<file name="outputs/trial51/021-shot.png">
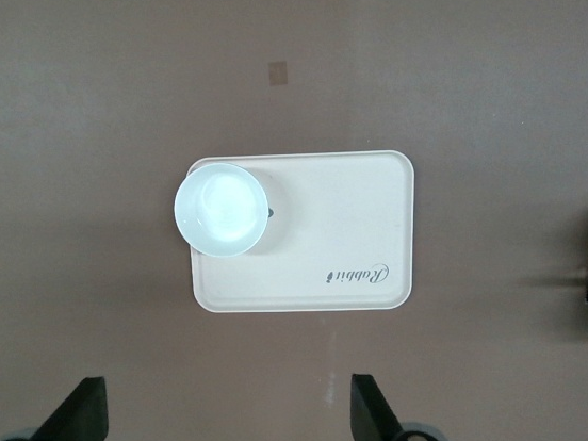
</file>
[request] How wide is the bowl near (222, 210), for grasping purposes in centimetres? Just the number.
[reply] 12.0
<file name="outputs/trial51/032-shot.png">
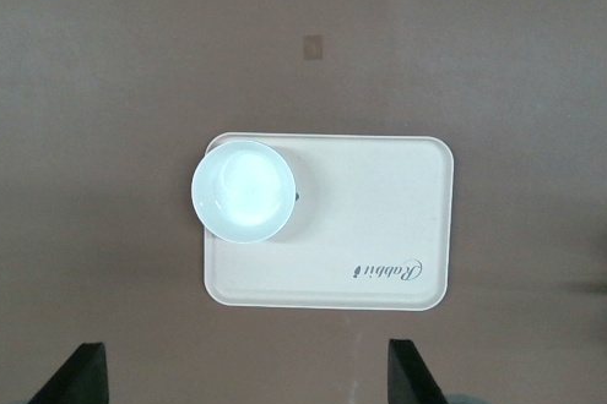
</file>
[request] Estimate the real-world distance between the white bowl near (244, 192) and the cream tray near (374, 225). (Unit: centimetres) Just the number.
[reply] 16.8
